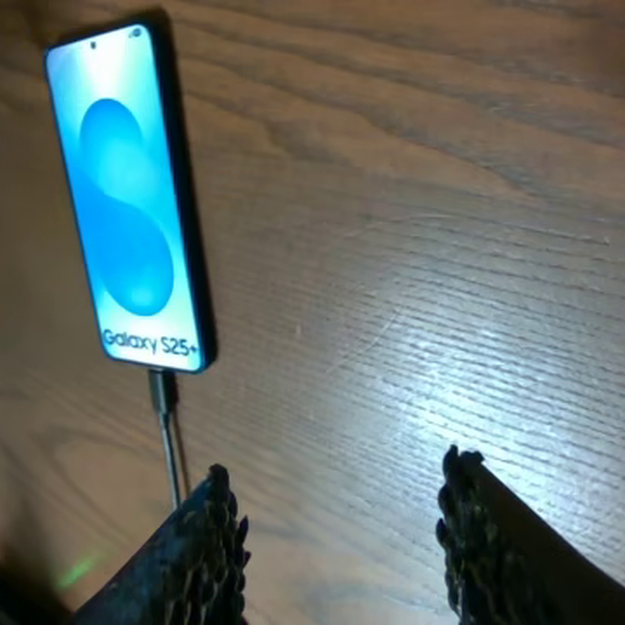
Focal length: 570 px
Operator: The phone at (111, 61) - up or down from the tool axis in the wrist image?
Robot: It's up.
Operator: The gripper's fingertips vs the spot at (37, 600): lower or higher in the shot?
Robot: In the shot, the gripper's fingertips appear higher than the spot at (37, 600).
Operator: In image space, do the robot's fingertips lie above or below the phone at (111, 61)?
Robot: The robot's fingertips appear below the phone at (111, 61) in the photo.
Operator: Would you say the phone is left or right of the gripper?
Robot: I'd say left.
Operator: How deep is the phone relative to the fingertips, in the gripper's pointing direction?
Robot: Looks like 19.5 cm.
